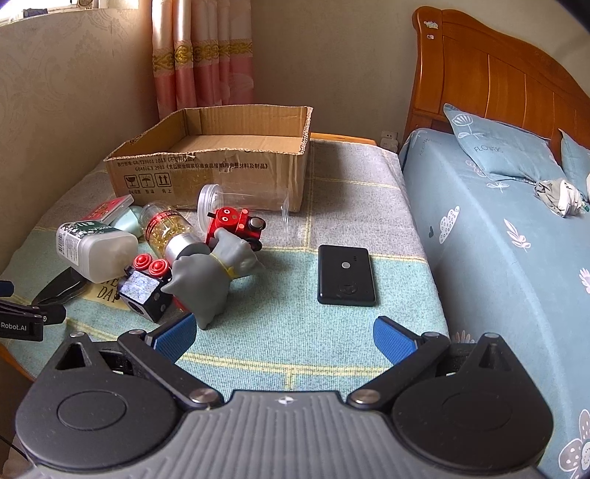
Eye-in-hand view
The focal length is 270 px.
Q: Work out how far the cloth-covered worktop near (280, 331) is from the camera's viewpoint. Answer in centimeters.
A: 21.1cm
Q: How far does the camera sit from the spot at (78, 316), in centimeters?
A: 20.4cm
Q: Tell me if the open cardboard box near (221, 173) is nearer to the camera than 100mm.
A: no
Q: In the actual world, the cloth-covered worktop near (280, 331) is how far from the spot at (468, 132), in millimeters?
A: 1093mm
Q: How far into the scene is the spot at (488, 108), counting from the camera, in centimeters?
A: 87.0cm
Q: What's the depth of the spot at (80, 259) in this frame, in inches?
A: 7.8in
